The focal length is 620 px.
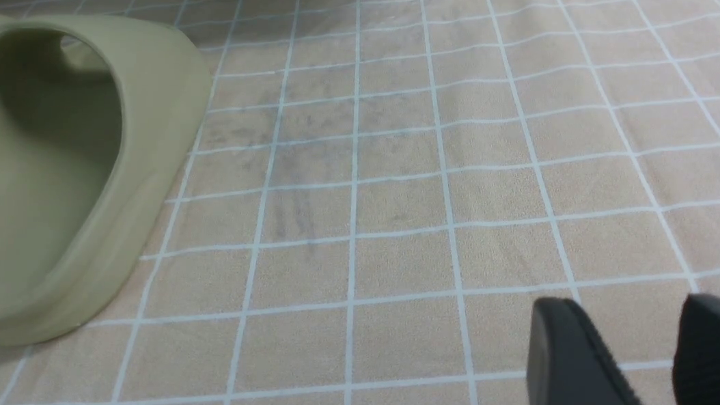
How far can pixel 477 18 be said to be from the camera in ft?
1.472

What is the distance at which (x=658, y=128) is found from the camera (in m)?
0.341

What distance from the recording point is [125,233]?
0.308 m

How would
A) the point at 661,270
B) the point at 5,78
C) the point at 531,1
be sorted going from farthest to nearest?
the point at 531,1, the point at 5,78, the point at 661,270

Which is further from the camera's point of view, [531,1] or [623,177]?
[531,1]

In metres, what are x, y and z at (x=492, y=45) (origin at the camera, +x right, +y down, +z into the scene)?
(0.091, -0.108, 0.422)

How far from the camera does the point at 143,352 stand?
291 mm

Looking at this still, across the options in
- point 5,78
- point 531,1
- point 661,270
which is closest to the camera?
point 661,270

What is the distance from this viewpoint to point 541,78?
15.33 inches

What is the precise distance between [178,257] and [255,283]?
0.050 m

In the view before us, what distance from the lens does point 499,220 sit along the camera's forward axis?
1.018 feet

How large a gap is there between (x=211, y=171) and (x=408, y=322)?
0.164 meters

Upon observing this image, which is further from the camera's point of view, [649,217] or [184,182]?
[184,182]

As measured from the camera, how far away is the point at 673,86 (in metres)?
0.366

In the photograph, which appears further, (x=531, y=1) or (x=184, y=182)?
(x=531, y=1)

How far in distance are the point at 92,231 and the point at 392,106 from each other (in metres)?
0.191

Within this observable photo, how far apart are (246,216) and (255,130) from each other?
0.075m

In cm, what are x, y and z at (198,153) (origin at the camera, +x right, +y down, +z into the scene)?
(-10.0, -3.1, 38.8)

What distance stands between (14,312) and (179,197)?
0.110 metres

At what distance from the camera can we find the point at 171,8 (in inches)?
21.05

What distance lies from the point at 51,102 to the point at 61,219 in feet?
0.273

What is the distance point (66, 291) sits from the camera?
283 millimetres

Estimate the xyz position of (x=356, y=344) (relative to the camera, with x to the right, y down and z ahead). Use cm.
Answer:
(-0.2, 6.3, 27.4)
